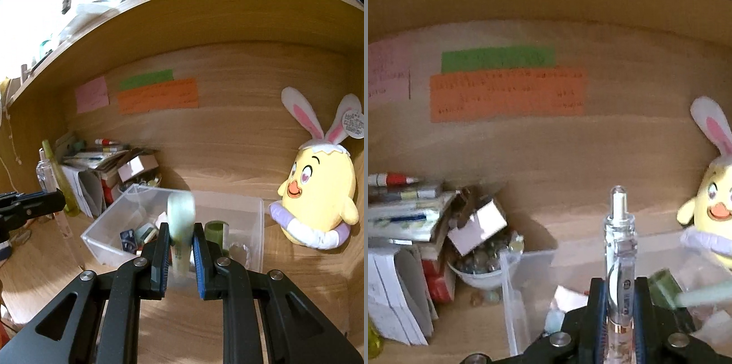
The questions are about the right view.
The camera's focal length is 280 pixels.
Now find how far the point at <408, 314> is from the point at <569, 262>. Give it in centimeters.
20.3 centimeters.
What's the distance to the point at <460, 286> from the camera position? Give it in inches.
14.3 inches.
